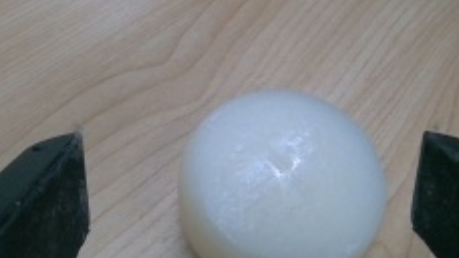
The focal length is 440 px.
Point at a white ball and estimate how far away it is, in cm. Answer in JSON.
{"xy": [284, 180], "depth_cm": 13.0}
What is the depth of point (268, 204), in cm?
12.6
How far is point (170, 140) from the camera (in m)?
0.18
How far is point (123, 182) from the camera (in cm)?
16.8
